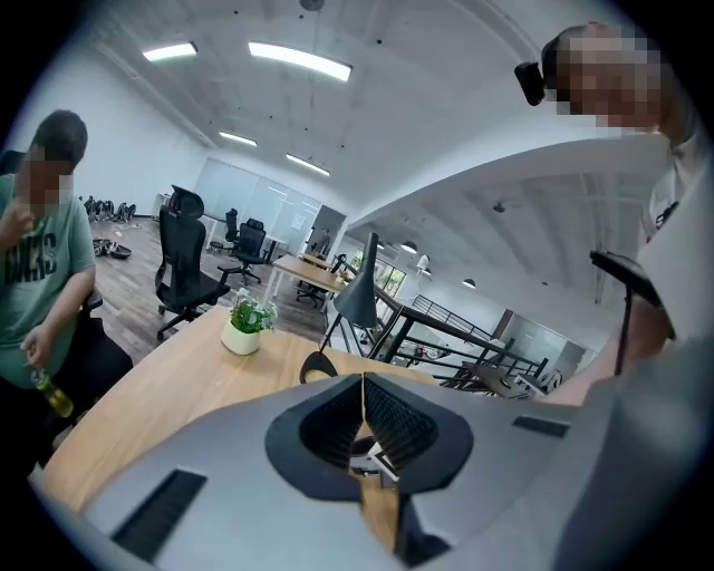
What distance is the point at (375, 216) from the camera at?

3.34 m.

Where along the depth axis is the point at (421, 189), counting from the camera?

1.57 m.

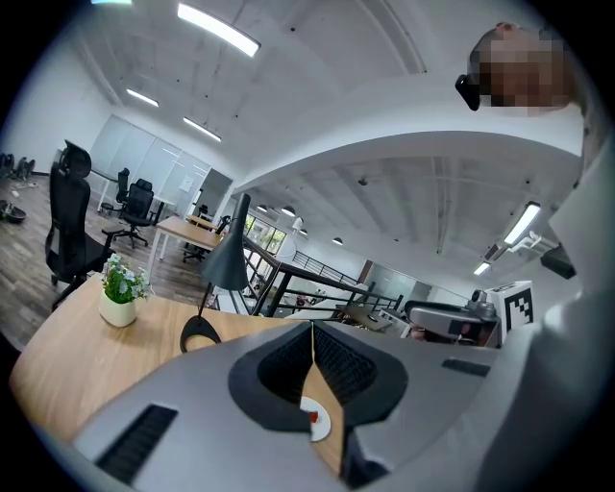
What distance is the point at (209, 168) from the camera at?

3.80 m.

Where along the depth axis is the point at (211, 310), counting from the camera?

0.56 m.

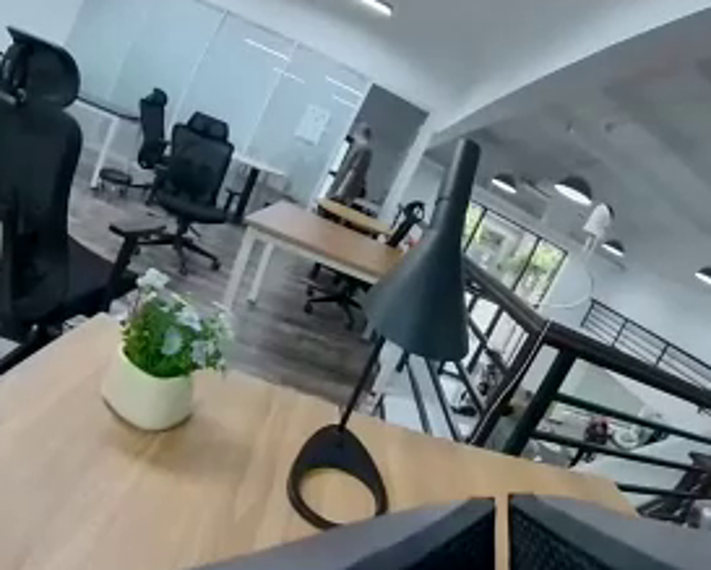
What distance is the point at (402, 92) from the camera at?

4.97 m.

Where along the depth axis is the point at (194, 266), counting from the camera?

3.19 m.

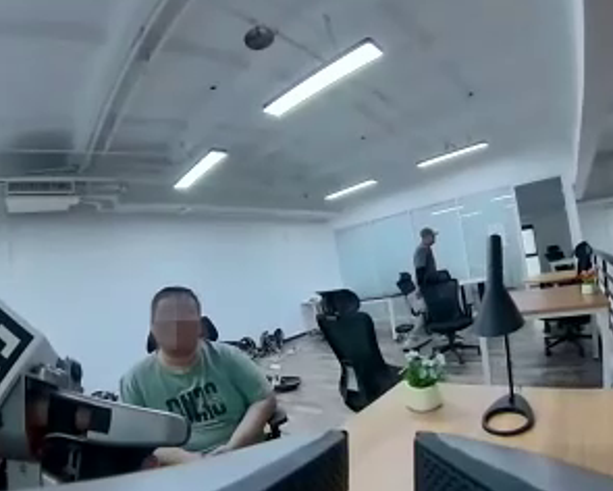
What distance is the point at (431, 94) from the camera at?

4.14 m.

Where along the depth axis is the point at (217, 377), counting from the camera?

1.21 m.

